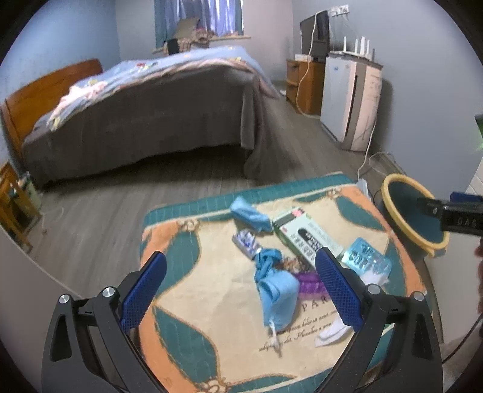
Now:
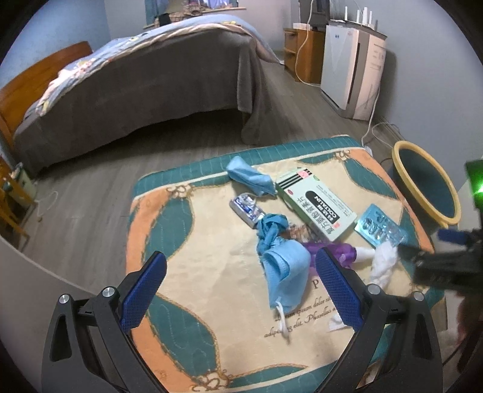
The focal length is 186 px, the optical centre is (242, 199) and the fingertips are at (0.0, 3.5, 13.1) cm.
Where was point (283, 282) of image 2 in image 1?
[275, 304]
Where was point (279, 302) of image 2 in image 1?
[272, 321]
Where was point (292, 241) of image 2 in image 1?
[283, 272]
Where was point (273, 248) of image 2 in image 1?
[268, 277]
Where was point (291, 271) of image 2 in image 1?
[281, 296]
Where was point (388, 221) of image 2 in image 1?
[373, 252]
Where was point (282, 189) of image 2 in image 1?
[278, 227]
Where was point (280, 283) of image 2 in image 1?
[272, 305]
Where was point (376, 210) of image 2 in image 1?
[363, 242]
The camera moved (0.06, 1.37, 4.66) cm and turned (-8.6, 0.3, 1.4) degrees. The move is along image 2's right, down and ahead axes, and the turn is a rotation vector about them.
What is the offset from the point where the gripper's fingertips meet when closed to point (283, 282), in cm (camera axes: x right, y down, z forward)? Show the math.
Same point in image 1: (275, 304)
Lens distortion: too large to triangulate
Depth by eye ≈ 17.0 cm
Right of the camera ≈ 4.2 cm
Down from the camera ≈ 8.3 cm
From the fingertips = (right, down, depth) - fingertips = (4.2, 8.3, 17.0) - (0.0, 3.5, 13.1) = (4.2, 4.8, 3.9) cm
Is that point where the fingertips would close? no
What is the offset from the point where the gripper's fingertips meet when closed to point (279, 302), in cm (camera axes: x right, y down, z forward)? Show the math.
Same point in image 1: (272, 321)
Lens distortion: too large to triangulate
Depth by eye ≈ 17.6 cm
Right of the camera ≈ 4.0 cm
Down from the camera ≈ 11.1 cm
From the fingertips = (right, down, depth) - fingertips = (4.0, 11.1, 17.6) - (0.0, 3.5, 13.1) = (4.0, 7.6, 4.5) cm
Is that point where the fingertips would close? no
